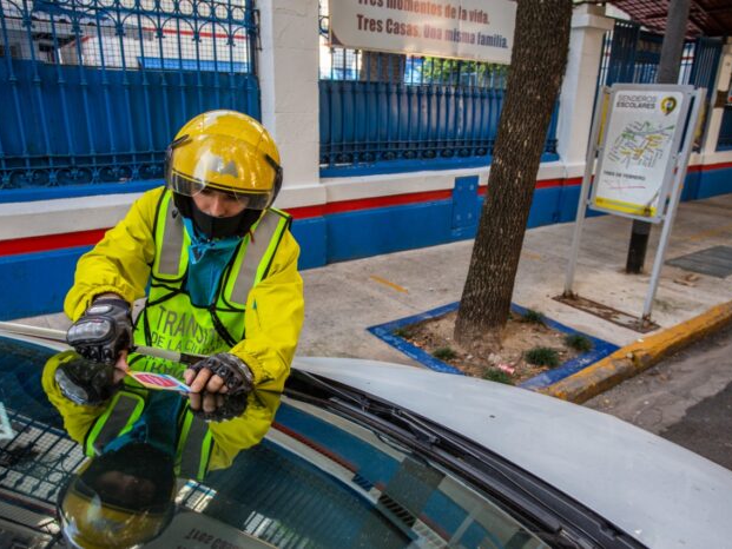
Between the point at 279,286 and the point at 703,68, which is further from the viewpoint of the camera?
the point at 703,68

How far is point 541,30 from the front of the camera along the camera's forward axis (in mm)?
3823

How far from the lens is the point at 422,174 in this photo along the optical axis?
6.81 metres

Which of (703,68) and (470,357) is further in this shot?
(703,68)

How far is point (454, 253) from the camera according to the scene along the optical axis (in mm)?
6977

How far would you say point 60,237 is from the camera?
4503 millimetres

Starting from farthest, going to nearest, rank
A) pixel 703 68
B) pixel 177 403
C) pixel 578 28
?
1. pixel 703 68
2. pixel 578 28
3. pixel 177 403

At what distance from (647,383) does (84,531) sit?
4244 millimetres

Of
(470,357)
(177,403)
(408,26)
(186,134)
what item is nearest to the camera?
(177,403)

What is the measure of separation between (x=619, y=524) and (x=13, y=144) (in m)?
4.69

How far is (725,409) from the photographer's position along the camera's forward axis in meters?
3.99

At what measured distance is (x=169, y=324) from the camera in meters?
2.09

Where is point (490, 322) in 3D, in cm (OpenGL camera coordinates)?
(96, -37, -442)

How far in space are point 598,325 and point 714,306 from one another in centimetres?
147

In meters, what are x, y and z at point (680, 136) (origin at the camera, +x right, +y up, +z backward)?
(2.60, 1.15, -4.73)

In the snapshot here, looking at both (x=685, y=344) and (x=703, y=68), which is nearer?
(x=685, y=344)

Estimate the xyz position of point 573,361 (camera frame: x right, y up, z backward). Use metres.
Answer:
(1.57, -0.66, -4.34)

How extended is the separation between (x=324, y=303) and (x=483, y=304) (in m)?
1.54

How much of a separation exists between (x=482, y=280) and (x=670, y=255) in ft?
14.3

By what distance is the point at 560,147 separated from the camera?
27.8 ft

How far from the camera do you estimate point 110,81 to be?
468 cm

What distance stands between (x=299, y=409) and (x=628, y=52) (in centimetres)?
901

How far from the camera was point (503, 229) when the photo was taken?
13.8ft
